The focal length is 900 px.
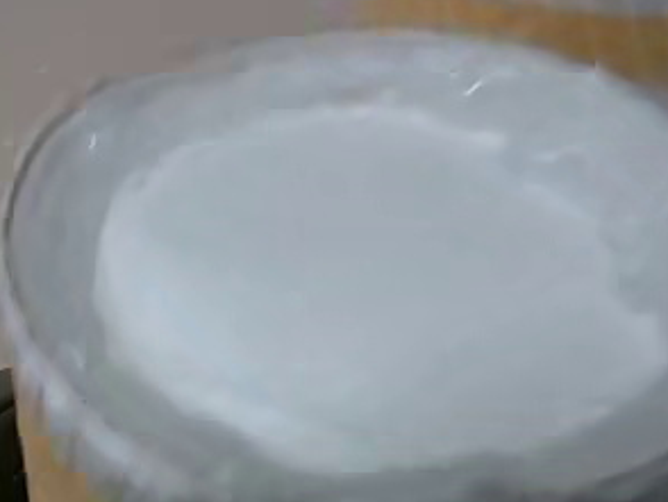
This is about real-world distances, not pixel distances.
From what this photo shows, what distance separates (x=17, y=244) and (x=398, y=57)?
0.04 m

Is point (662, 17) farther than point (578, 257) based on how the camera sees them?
Yes

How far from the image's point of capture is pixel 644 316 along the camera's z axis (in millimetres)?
60

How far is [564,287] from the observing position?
6.2cm

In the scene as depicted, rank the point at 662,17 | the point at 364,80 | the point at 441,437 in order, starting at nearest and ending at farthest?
the point at 441,437
the point at 364,80
the point at 662,17

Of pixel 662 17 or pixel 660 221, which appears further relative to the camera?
pixel 662 17

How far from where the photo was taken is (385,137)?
0.243 ft

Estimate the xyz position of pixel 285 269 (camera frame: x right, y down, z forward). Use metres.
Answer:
(-0.003, 0.001, 0.063)

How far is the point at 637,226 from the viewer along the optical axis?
2.58 inches

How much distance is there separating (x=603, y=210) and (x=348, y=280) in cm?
2.0

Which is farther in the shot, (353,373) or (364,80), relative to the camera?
(364,80)

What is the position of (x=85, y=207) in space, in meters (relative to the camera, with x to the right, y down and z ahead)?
(-0.018, -0.003, 0.065)

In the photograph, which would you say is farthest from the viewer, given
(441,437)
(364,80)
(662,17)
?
(662,17)

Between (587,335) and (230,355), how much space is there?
0.02 m

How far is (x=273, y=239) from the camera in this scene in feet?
0.21

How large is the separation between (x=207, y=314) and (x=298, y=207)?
12 mm

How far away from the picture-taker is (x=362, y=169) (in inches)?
2.80

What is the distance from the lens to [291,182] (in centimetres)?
7.0

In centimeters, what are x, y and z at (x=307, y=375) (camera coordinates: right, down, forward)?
(-0.2, 0.8, 5.6)

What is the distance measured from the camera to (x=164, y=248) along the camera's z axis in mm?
64

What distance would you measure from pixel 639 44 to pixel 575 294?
4.8cm

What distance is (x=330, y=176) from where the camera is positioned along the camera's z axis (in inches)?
2.78
